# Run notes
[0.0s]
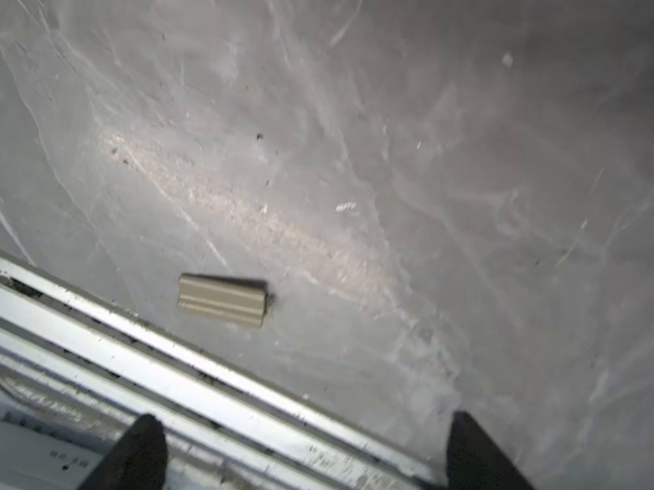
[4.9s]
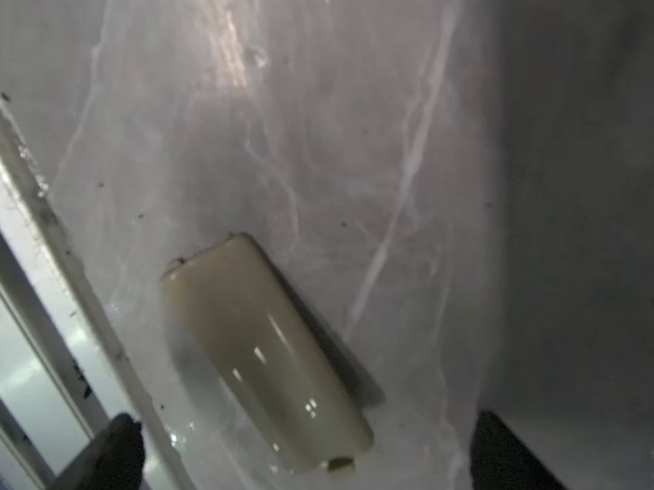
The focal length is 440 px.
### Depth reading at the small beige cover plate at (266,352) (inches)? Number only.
4

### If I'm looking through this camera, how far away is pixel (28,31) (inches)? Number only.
3

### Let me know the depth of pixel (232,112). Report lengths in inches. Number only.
3

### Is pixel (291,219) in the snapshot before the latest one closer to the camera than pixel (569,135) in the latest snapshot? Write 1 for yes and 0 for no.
0

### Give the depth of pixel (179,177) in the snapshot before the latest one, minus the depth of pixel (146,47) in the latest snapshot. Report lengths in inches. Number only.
7

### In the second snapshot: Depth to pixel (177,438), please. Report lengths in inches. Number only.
5

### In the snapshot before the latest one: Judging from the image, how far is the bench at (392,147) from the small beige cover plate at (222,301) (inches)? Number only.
5

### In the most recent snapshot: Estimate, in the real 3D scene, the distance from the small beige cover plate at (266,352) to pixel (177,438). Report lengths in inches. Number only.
2

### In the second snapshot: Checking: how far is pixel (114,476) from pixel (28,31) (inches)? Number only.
3

